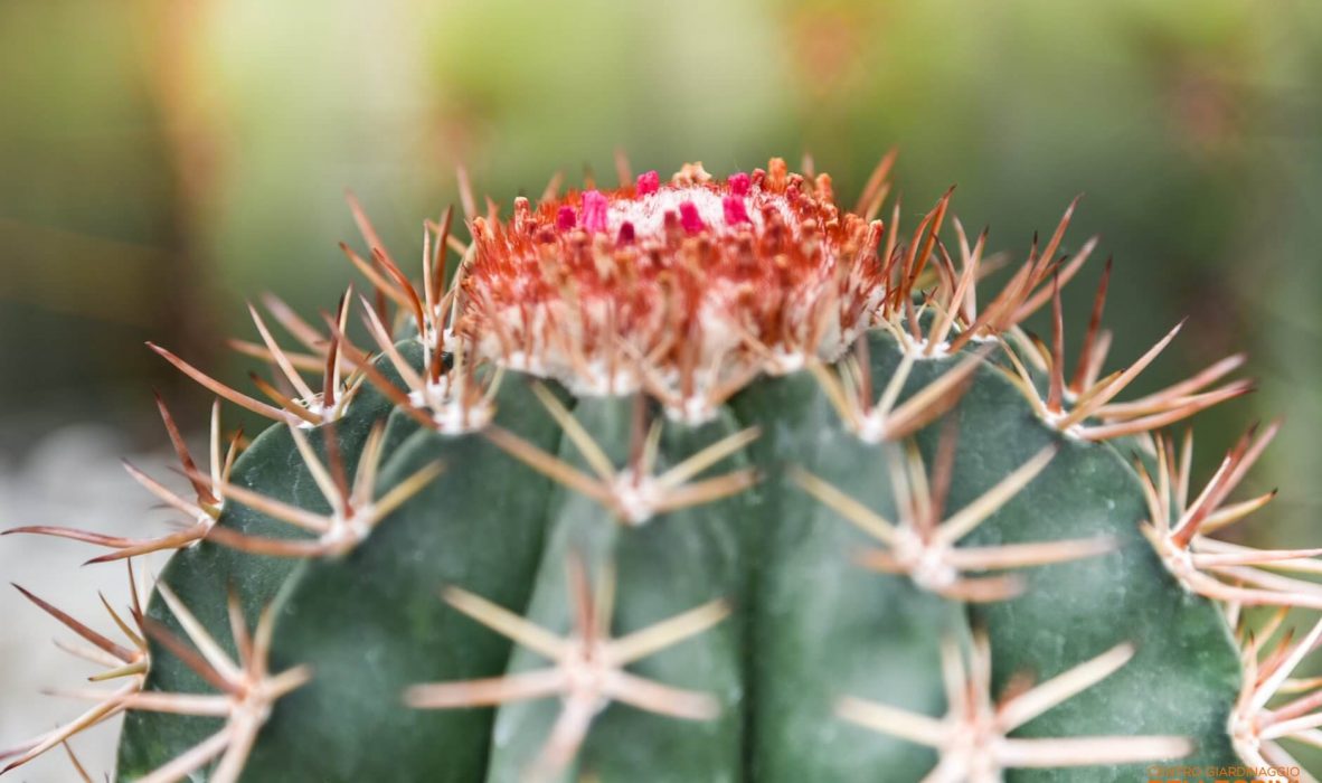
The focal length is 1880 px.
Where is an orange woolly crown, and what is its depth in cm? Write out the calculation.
Pixel: (673, 282)
Endpoints: (466, 302), (884, 266)
Size in pixels = √((884 - 466)² + (302 - 266)²) = 420 px
True size ≈ 6.4 cm
Depth = focal length · true size / size in pixels = 1880 · 6.4 / 420 = 28.6 cm
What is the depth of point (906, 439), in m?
0.275
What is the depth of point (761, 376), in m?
0.282
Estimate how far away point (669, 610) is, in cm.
25.9
